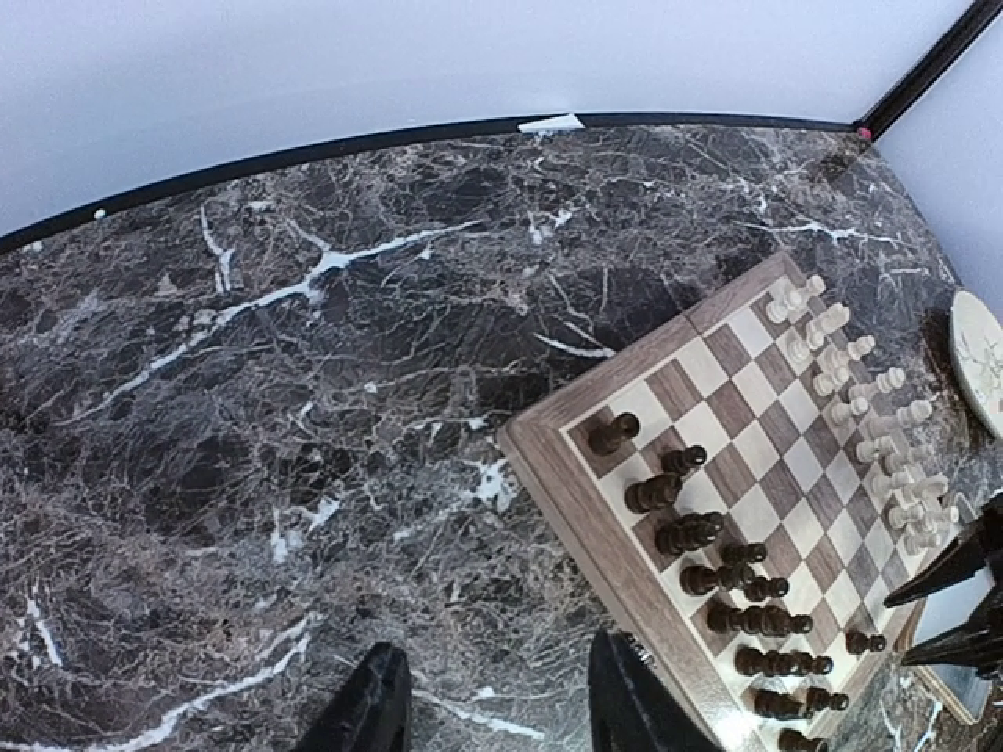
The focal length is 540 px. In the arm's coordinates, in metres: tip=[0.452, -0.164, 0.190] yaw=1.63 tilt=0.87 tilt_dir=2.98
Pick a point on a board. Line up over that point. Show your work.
Board: at (712, 379)
Where the gripper would land: (411, 625)
Offset right in the image ~ 0.175 m
Offset up in the image ~ 0.137 m
Image right, in the arm's axes = (cos(yaw), sin(yaw)) = (cos(1.63), sin(1.63)) = (-0.059, 0.998)
Image up, in the arm's axes = (-sin(yaw), cos(yaw)) = (-0.998, -0.059)
Move = offset right * image right + offset up * image up = 0.175 * (-0.059, 0.998) + 0.137 * (-0.998, -0.059) = (-0.147, 0.167) m
Target = tip + move = (0.452, -0.164) + (-0.147, 0.167) = (0.305, 0.003) m
Distance to move = sqrt((-0.147)**2 + 0.167**2) = 0.222 m
Lined up already (within 0.02 m)? 0.222 >= 0.02, so no
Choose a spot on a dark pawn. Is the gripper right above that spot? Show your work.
Dark pawn: at (621, 430)
Where the gripper would land: (411, 625)
Offset right in the image ~ 0.095 m
Offset up in the image ~ 0.093 m
Image right, in the arm's axes = (cos(yaw), sin(yaw)) = (cos(1.63), sin(1.63)) = (-0.059, 0.998)
Image up, in the arm's axes = (-sin(yaw), cos(yaw)) = (-0.998, -0.059)
Move = offset right * image right + offset up * image up = 0.095 * (-0.059, 0.998) + 0.093 * (-0.998, -0.059) = (-0.098, 0.089) m
Target = tip + move = (0.452, -0.164) + (-0.098, 0.089) = (0.354, -0.075) m
Distance to move = sqrt((-0.098)**2 + 0.089**2) = 0.132 m
Lined up (within 0.02 m)? 0.132 >= 0.02, so no
